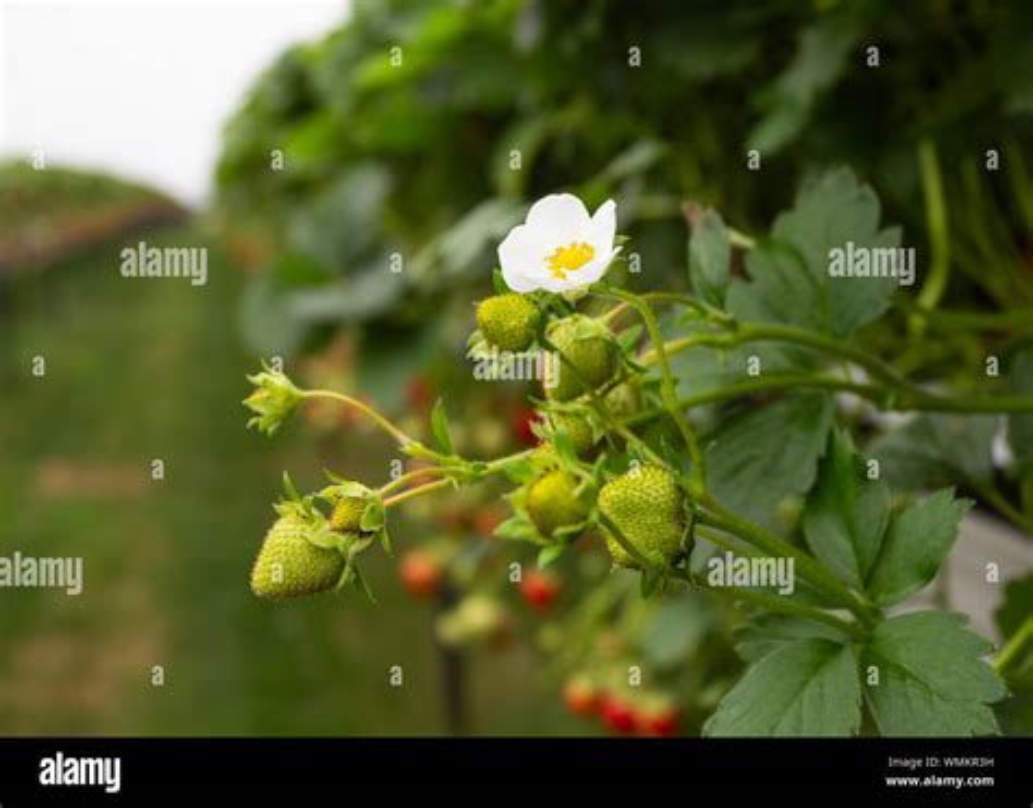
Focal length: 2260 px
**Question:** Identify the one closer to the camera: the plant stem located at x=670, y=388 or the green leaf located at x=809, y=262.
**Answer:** Of the plant stem located at x=670, y=388 and the green leaf located at x=809, y=262, the shallower in depth is the plant stem.

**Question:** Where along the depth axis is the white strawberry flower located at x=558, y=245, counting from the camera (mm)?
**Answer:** Relative to the camera, the white strawberry flower located at x=558, y=245 sits at a depth of 486 mm.

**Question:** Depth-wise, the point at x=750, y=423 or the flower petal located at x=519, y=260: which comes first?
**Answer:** Out of the point at x=750, y=423 and the flower petal located at x=519, y=260, closest to the camera is the flower petal located at x=519, y=260.

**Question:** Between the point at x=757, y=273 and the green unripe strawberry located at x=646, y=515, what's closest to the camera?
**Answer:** Of the green unripe strawberry located at x=646, y=515 and the point at x=757, y=273, the one nearer the lens is the green unripe strawberry located at x=646, y=515.

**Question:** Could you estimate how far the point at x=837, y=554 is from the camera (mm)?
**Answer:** The range from the camera to the point at x=837, y=554 is 548 mm.

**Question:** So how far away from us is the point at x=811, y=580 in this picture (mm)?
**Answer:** The z-distance from the camera to the point at x=811, y=580 is 528 mm.

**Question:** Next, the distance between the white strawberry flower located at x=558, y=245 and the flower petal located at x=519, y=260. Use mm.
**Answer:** The direct distance between the white strawberry flower located at x=558, y=245 and the flower petal located at x=519, y=260 works out to 12 mm.

